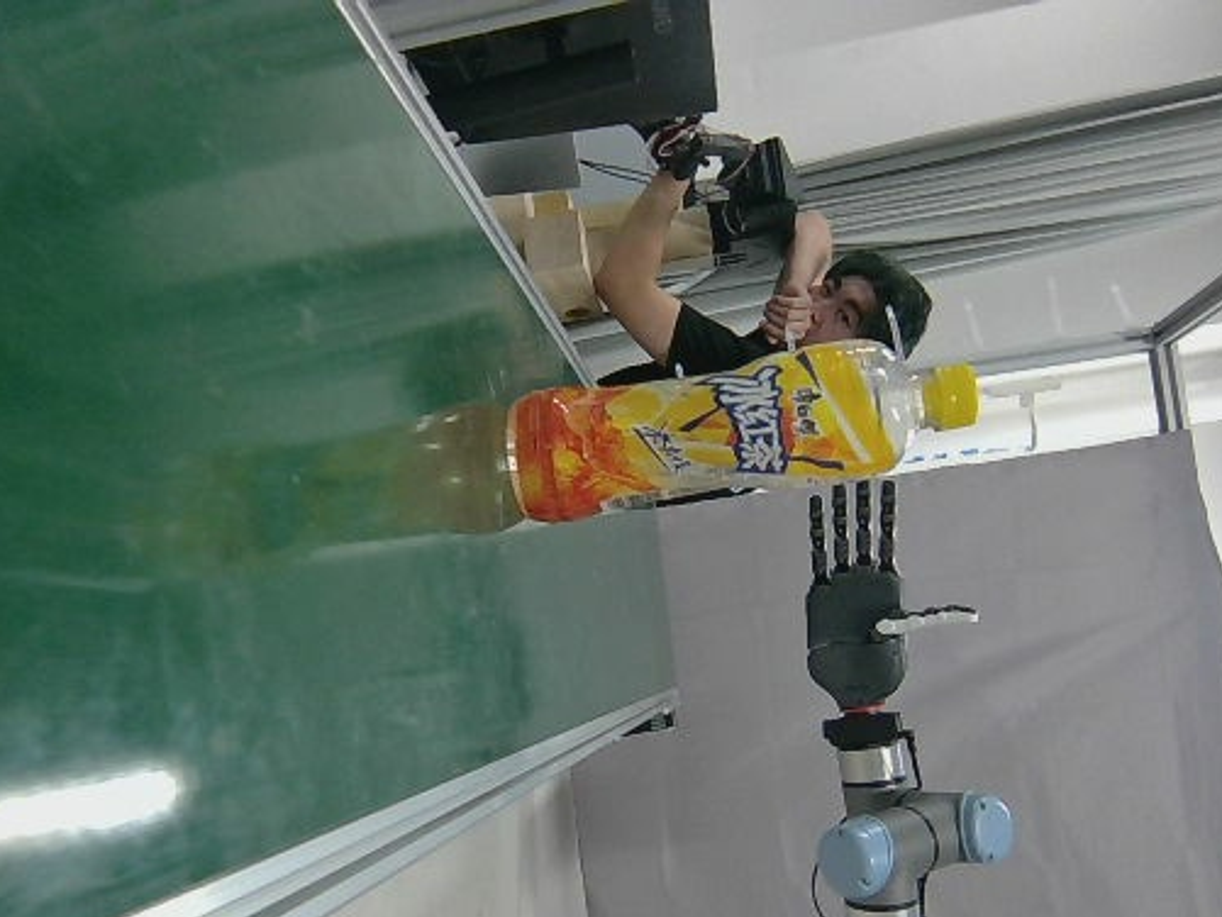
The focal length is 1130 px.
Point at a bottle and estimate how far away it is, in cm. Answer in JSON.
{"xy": [742, 445], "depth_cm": 53.5}
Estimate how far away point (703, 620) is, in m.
1.671
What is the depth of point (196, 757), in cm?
21.4
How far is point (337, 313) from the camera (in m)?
0.324
